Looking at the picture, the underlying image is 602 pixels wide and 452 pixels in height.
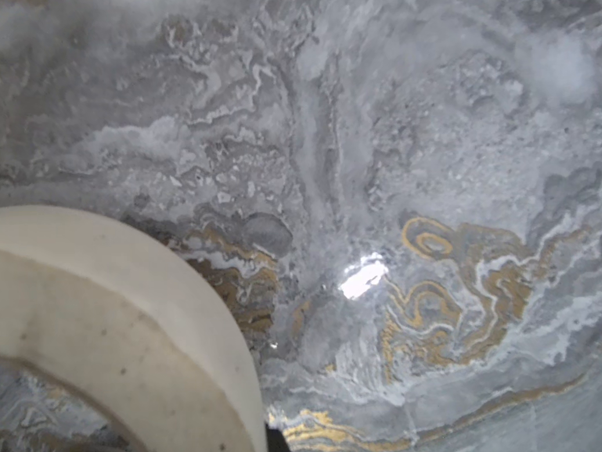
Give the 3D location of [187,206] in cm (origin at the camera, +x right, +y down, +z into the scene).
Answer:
(-3.4, -0.5, 11.0)

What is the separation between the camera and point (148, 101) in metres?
0.10

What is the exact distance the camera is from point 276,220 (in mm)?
117

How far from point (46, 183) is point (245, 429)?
85mm

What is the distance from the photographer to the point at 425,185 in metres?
0.13

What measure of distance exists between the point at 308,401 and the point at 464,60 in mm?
106

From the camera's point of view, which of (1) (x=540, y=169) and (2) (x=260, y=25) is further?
(1) (x=540, y=169)

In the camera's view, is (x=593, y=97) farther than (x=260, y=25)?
Yes

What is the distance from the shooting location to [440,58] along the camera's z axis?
121 millimetres

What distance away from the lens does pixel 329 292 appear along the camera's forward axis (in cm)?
12.4

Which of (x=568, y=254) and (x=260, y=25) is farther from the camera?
(x=568, y=254)

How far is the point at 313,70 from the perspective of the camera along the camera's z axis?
0.372 feet

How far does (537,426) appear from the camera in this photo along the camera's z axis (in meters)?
0.14

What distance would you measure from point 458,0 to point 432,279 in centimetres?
7.4

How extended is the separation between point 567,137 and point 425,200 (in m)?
0.04

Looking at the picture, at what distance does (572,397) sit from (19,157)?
0.18 meters

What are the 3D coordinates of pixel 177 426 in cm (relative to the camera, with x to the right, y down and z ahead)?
(-2.0, 2.9, 5.8)

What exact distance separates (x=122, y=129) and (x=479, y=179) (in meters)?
0.11

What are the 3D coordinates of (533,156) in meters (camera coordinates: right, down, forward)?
(0.066, -0.019, 0.132)

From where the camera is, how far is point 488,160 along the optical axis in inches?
5.07

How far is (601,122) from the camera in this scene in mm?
134
